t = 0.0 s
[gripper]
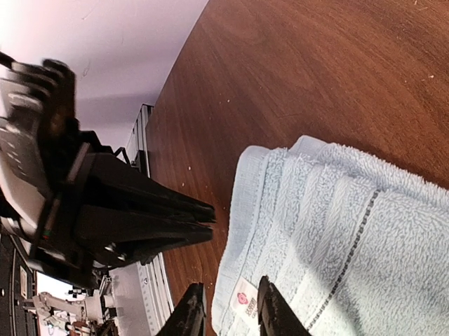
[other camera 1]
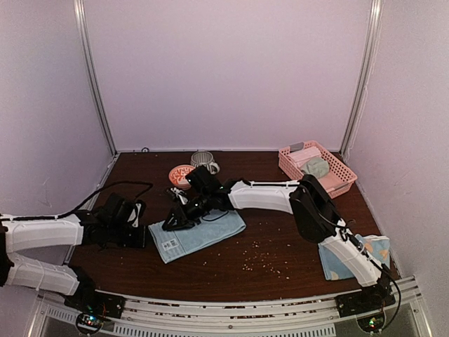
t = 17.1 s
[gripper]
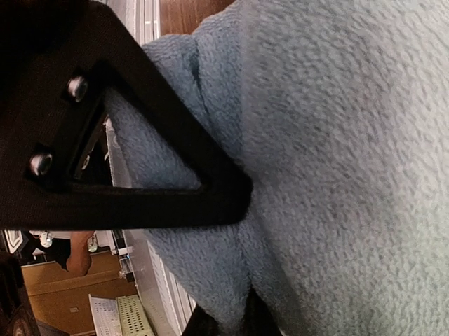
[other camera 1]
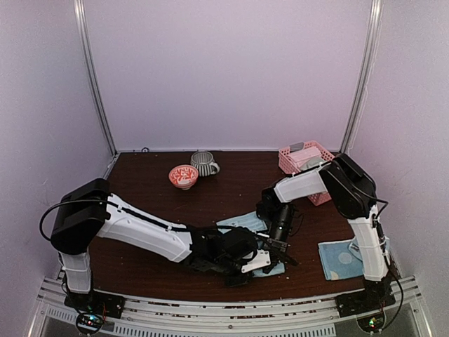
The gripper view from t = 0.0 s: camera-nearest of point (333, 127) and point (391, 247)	Point (391, 247)
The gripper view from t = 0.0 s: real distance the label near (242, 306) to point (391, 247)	10cm
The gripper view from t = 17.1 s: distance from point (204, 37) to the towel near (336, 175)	6cm
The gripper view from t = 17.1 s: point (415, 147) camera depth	4cm
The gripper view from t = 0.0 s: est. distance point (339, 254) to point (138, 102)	47cm
